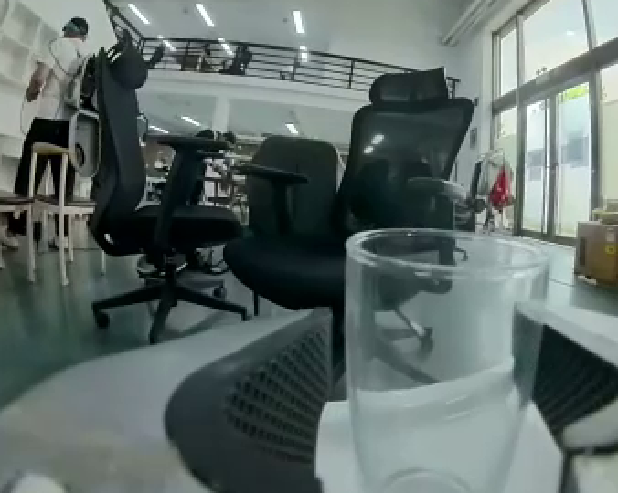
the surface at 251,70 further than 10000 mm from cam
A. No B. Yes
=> A. No
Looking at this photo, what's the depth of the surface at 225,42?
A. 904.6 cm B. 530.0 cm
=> B. 530.0 cm
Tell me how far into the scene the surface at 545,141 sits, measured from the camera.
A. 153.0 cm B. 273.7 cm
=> B. 273.7 cm
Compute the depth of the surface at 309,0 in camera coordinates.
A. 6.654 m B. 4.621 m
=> B. 4.621 m
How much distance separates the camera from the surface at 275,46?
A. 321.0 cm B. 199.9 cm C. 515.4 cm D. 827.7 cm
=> C. 515.4 cm
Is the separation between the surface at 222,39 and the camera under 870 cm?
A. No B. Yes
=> B. Yes
